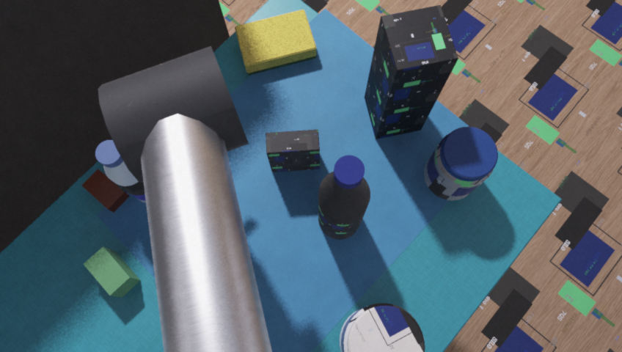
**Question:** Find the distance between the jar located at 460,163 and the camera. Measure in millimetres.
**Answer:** 620 mm

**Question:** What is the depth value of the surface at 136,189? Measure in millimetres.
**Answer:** 652 mm

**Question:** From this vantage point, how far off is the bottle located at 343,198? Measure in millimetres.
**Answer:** 534 mm

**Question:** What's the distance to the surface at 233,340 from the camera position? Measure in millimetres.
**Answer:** 317 mm

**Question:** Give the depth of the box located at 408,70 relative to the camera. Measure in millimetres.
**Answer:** 547 mm

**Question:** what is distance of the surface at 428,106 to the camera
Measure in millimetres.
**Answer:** 662 mm

